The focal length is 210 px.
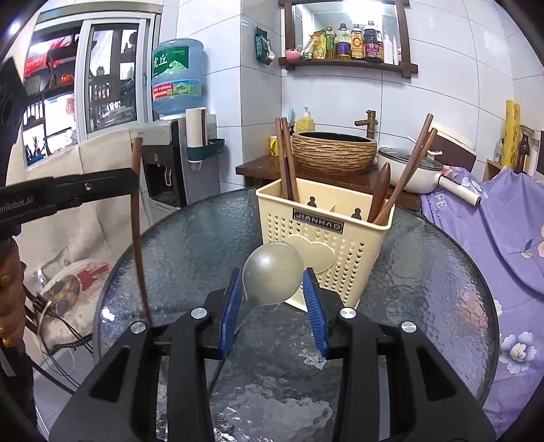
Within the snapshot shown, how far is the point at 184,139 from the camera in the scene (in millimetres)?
801

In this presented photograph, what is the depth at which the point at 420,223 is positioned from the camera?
0.467 m

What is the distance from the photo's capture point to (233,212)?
1.728 feet

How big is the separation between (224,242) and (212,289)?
0.126 metres

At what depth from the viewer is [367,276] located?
0.192 meters

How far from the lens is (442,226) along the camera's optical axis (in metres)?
0.533

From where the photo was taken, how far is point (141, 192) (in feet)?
3.252

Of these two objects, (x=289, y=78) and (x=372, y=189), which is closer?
(x=372, y=189)

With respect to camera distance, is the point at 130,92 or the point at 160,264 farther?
the point at 130,92

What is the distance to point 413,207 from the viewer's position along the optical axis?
61.0cm

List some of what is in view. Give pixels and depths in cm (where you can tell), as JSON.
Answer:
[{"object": "round glass table", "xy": [425, 272]}, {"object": "cream utensil basket", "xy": [323, 245], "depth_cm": 20.0}, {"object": "metal spoon", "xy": [272, 272], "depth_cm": 11.7}]

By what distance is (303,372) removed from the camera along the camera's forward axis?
0.186 meters

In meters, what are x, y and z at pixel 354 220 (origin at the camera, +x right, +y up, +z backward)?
(0.070, -0.001, -0.169)

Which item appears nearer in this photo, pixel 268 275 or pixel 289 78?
pixel 268 275

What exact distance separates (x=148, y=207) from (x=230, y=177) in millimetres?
514

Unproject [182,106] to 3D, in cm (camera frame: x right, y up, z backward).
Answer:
(-41.6, 52.2, -79.9)

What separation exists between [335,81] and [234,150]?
2.228ft

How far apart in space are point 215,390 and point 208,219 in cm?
39.5
